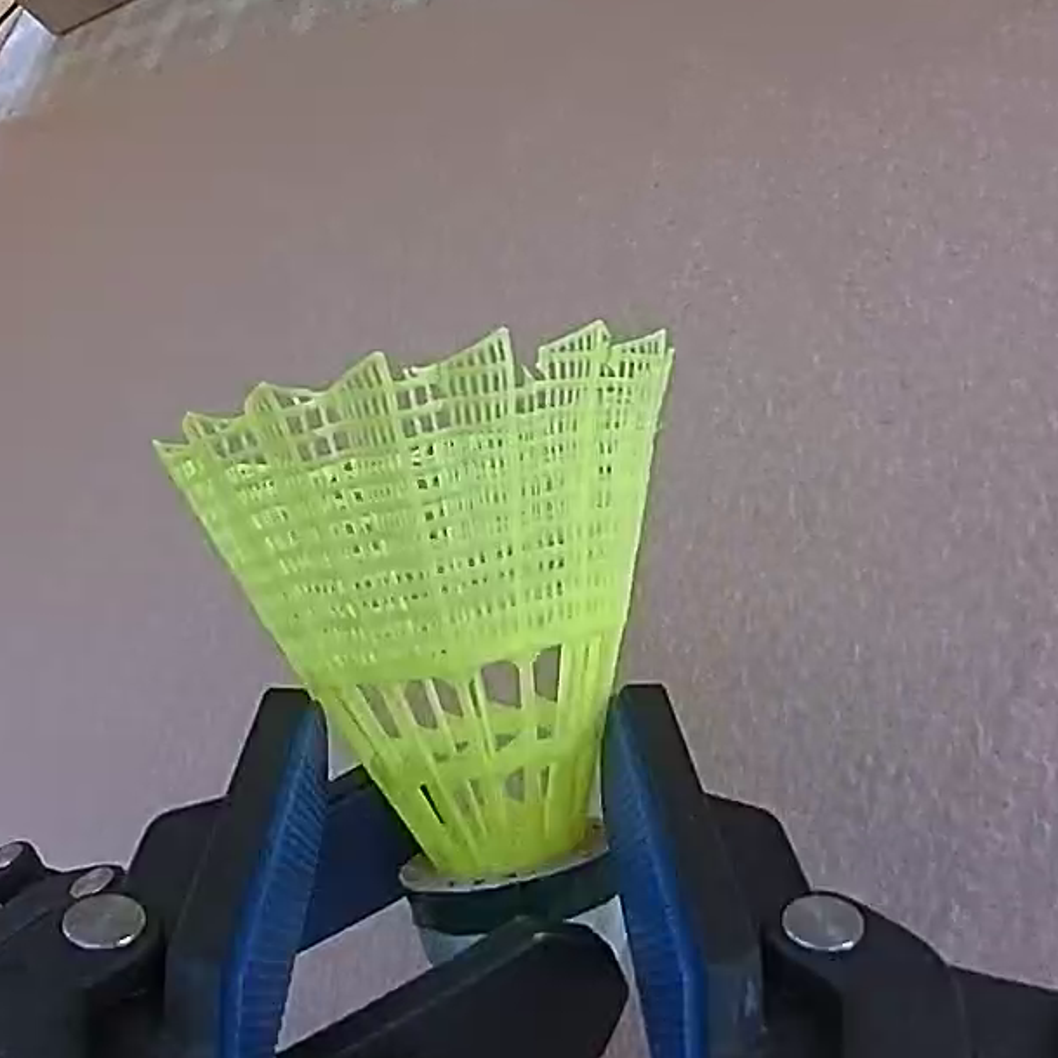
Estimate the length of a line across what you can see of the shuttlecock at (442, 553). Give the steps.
Physical size: about 6.0 cm
Endpoints: (407, 369), (506, 877)
Size in pixels = sqrt((506 - 407)^2 + (877 - 369)^2) = 518 px
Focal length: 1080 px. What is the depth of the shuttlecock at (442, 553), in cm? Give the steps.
Depth = focal length * physical size / size in pixels = 1080 * 6.0 / 518 = 12.5 cm
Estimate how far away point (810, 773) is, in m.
0.16
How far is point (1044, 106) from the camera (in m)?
0.17
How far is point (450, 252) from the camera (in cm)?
25.1
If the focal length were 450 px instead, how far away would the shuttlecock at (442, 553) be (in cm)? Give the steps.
Depth = focal length * physical size / size in pixels = 450 * 6.0 / 518 = 5.2 cm
